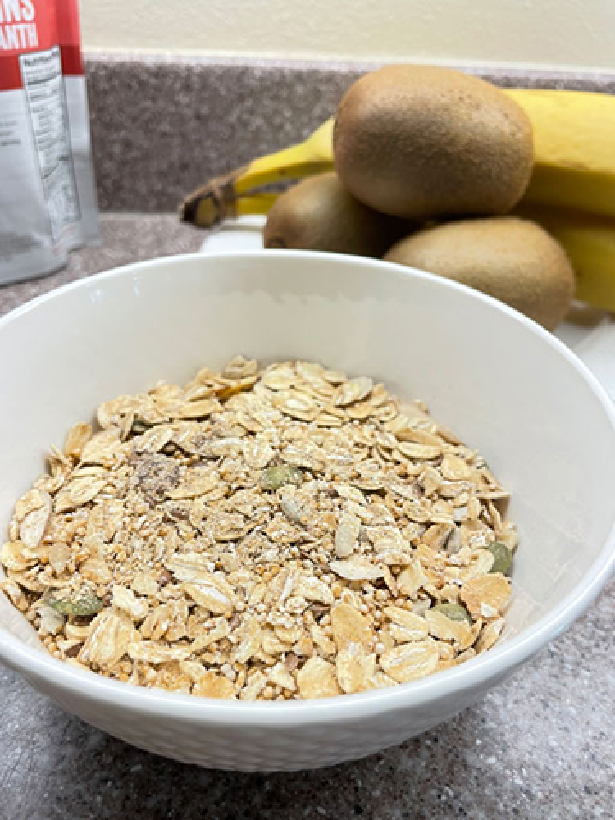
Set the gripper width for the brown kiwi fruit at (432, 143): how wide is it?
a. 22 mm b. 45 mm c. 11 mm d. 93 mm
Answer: b
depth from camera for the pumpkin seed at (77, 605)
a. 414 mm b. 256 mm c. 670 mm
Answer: b
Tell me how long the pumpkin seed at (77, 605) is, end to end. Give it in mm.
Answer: 12 mm
